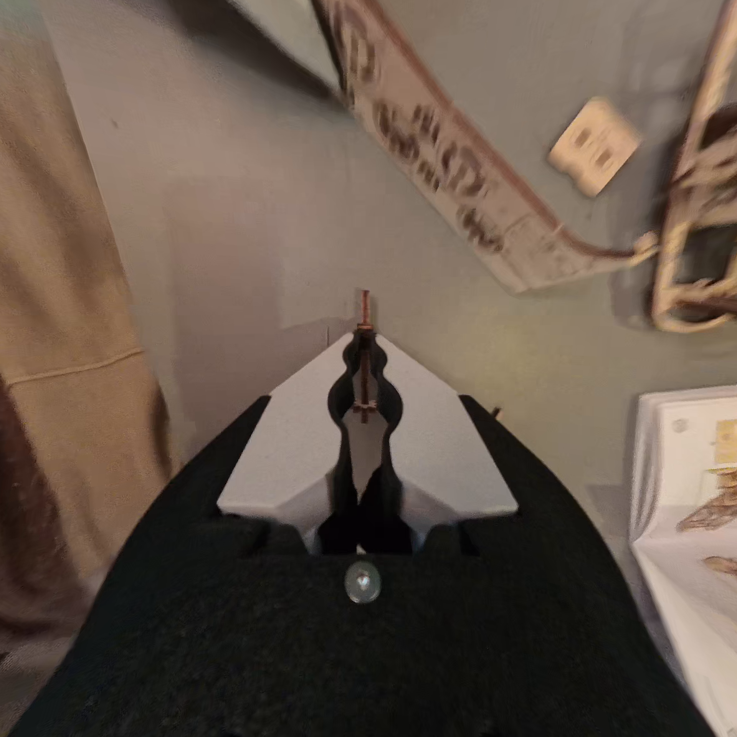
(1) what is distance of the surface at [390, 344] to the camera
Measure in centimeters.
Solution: 12.2 centimeters.
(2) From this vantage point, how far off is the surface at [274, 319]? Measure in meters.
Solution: 0.158 meters.
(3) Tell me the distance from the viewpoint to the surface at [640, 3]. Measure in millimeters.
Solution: 125 millimeters.
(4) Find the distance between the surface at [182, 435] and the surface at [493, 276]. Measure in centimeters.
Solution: 18.5 centimeters.
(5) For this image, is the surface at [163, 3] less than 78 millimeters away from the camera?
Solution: No.
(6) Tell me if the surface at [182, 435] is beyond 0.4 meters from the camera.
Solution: No.
